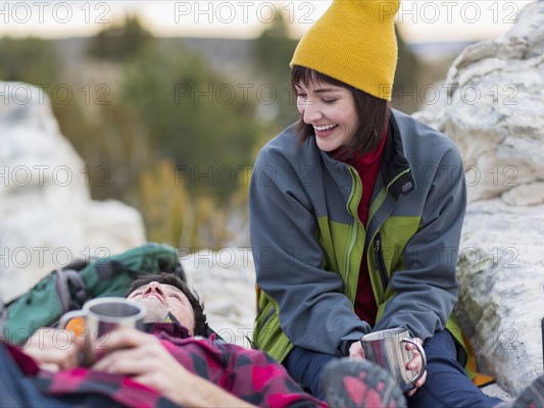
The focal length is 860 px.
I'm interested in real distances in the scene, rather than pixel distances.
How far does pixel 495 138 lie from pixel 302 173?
136 centimetres

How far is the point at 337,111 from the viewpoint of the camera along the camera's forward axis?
10.6ft

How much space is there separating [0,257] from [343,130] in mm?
4679

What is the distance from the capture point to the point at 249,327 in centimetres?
463

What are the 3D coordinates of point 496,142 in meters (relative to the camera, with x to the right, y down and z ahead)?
(1.13, -0.31, 4.30)

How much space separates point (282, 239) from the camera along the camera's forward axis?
3371 mm

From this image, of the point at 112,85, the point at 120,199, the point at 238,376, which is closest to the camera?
the point at 238,376

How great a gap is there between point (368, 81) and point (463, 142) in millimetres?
1379

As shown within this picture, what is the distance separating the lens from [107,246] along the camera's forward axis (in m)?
7.83

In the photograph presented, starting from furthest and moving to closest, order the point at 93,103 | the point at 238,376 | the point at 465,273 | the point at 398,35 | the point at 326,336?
the point at 93,103 → the point at 398,35 → the point at 465,273 → the point at 326,336 → the point at 238,376

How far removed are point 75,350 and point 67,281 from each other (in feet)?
7.23

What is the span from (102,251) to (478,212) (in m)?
3.89

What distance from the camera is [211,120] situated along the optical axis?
21395 mm

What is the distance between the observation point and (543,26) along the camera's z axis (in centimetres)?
458

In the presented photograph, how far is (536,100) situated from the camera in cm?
434

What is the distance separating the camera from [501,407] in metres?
2.50

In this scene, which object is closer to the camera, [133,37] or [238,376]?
[238,376]

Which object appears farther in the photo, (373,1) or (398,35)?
(398,35)

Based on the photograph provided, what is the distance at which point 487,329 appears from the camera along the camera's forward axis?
12.2 feet

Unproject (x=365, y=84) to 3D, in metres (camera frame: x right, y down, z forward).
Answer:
(0.36, -0.45, 3.24)

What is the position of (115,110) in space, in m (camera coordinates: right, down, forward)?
(-3.78, -2.26, 20.76)

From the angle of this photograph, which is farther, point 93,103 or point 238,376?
point 93,103

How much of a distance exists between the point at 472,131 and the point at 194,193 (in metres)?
14.7
